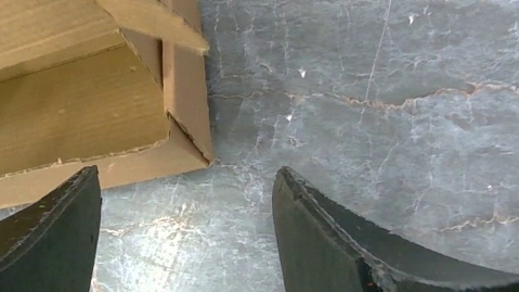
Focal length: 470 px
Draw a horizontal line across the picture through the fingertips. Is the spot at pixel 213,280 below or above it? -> below
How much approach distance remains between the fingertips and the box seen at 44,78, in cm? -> 11.5
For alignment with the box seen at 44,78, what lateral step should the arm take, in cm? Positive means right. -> -8.5
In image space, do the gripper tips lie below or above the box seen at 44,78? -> below
